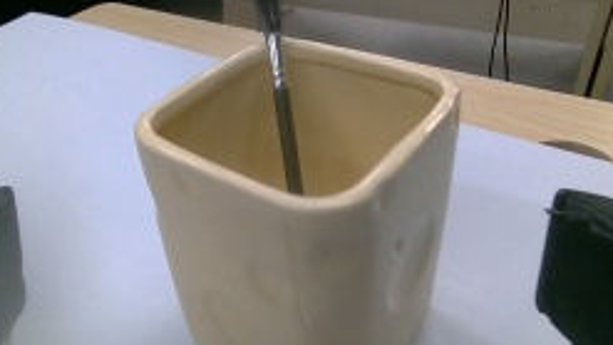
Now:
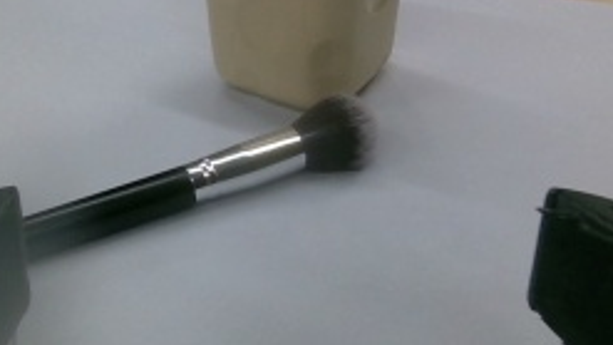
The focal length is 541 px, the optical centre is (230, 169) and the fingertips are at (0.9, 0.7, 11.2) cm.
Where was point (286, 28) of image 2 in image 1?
[269, 342]
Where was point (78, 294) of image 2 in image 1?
out of view
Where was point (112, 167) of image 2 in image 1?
out of view
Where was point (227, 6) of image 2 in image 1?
[192, 285]
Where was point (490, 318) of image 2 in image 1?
out of view
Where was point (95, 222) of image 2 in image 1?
out of view
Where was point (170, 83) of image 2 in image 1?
[139, 329]
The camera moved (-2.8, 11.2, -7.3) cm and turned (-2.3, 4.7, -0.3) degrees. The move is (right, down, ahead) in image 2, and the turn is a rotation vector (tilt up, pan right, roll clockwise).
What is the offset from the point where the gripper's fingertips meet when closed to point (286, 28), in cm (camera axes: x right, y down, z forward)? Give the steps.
Match in image 1: (269, 342)
Lens distortion: small
Corrected for the turn = (269, 342) rotated by (2.3, -4.7, 0.3) degrees = (224, 318)
Parallax in y = 318 − 28 = 290 px
Pixels from centre = 318 − 169 = 149 px
Depth = (focal length × move down − pixels from centre × move ahead) ÷ parallax = (541 × 11.2 − 149 × (-7.3)) ÷ 290 = (6059.2 − (-1087.7)) ÷ 290 = 7146.9 ÷ 290 = 24.6 cm
Right of the camera = (x − centre x) × depth ÷ focal length = (286 − 230) × 24.6 ÷ 541 = 2.5 cm
Down from the camera = (y − centre y) × depth ÷ focal length = (28 − 169) × 24.6 ÷ 541 = -6.4 cm
From the fingertips = (right, down, depth) − fingertips = (2.5, -6.4, 24.6) − (0.9, 0.7, 11.2) = (1.6, -7.1, 13.4) cm
If I closed now, would that point be between the fingertips? no
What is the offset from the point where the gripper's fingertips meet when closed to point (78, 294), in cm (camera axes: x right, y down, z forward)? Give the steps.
Match in image 1: out of view, so can't triangulate
Depth ≈ 19.8 cm
Right of the camera = (x − centre x) × depth ÷ focal length = (78 − 230) × 19.8 ÷ 541 = -5.6 cm
Down from the camera = (y − centre y) × depth ÷ focal length = (294 − 169) × 19.8 ÷ 541 = 4.6 cm
From the fingertips = (right, down, depth) − fingertips = (-5.6, 4.6, 19.8) − (0.9, 0.7, 11.2) = (-6.5, 3.9, 8.6) cm
If I closed now, would that point be between the fingertips? no
